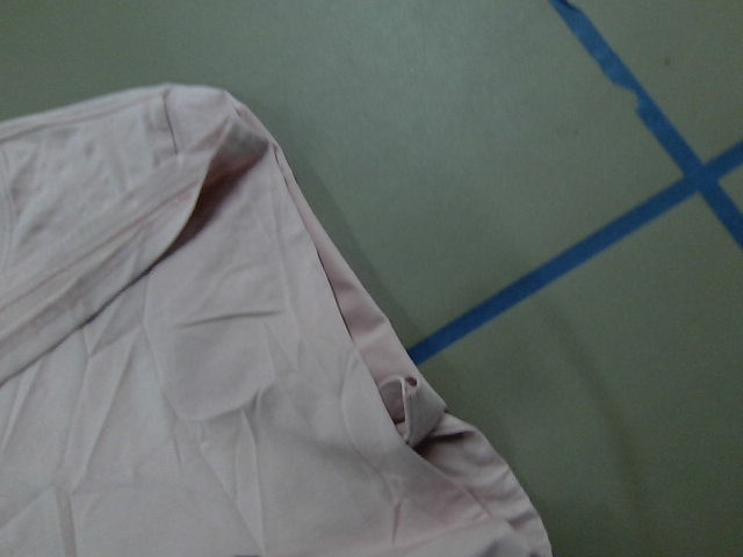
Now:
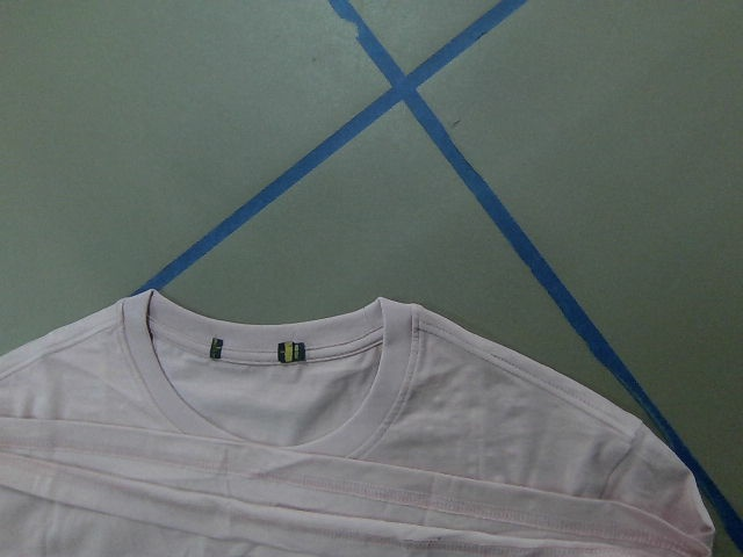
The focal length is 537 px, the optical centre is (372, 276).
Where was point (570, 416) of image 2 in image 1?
out of view
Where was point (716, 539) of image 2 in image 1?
out of view
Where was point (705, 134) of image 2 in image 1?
out of view
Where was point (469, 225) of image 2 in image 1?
out of view
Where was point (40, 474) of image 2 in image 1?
out of view
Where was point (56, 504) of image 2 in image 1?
out of view
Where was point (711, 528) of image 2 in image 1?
out of view
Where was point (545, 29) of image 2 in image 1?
out of view
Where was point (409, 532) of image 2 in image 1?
out of view
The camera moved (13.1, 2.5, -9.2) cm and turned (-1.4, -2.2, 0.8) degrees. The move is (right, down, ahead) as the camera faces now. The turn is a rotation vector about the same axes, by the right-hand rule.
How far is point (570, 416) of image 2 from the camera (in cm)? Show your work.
In image 1: out of view, so can't triangulate
Depth: about 29.2 cm
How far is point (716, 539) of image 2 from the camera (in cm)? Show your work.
In image 1: out of view, so can't triangulate
Depth: about 27.4 cm
